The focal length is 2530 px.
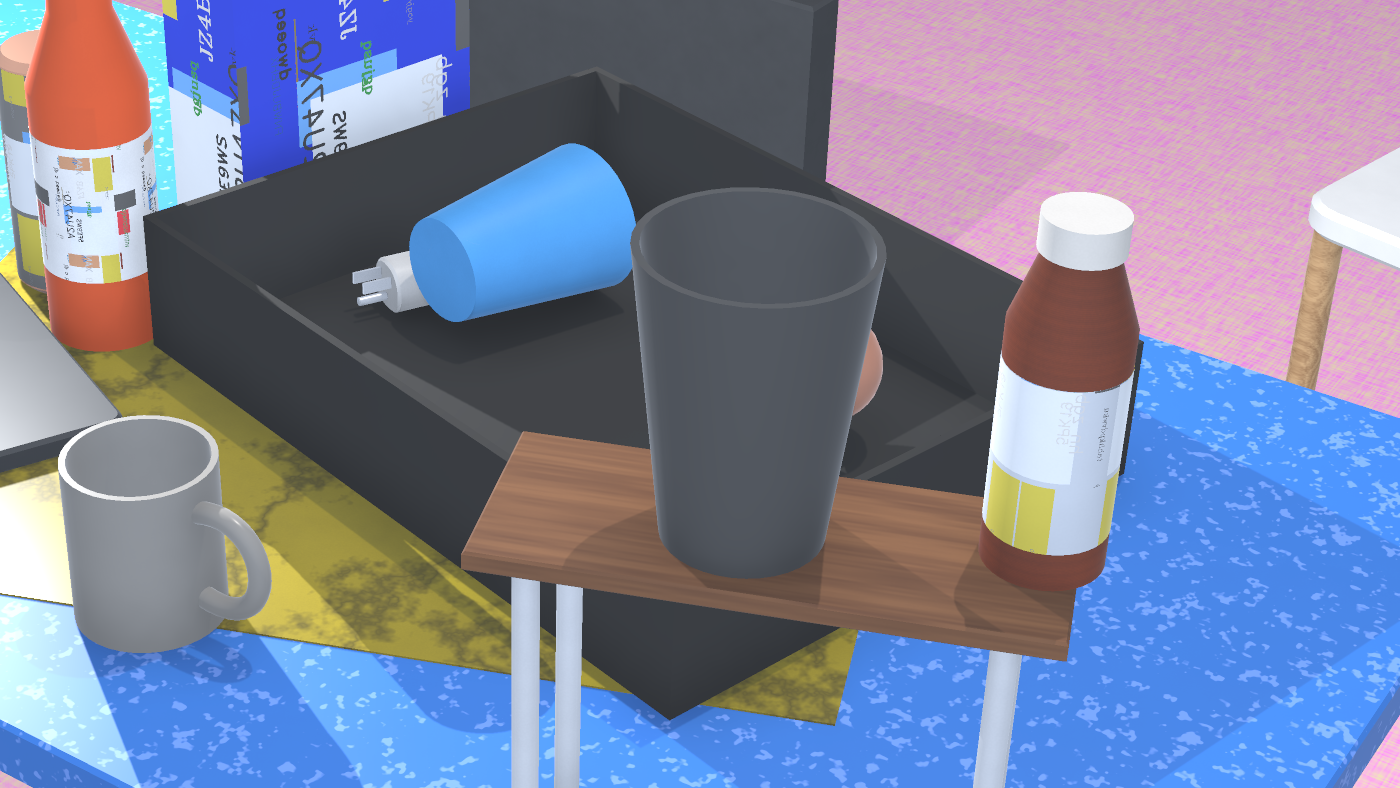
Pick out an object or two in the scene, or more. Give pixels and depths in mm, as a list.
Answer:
- bottle [1062,400]: 825 mm
- cup [751,369]: 809 mm

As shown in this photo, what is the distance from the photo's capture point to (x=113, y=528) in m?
1.055

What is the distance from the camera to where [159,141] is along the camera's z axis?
4.967 ft

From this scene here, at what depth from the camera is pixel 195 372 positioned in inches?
50.55

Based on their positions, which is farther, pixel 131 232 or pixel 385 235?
pixel 385 235

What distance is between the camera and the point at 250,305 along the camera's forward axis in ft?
3.992

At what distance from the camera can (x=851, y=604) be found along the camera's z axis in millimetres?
853

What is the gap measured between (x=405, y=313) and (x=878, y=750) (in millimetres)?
416

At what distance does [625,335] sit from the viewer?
1.331 metres

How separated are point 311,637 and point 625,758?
0.157m

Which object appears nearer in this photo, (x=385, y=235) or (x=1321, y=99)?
(x=385, y=235)

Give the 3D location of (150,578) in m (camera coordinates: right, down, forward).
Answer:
(-0.232, 0.078, 1.069)

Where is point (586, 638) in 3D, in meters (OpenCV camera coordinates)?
(-0.049, 0.105, 1.090)

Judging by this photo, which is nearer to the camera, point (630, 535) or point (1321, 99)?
point (630, 535)

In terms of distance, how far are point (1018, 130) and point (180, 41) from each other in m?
2.242

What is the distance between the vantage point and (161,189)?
4.792 ft

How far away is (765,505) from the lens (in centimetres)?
84.4

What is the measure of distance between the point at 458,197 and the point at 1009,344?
0.631m
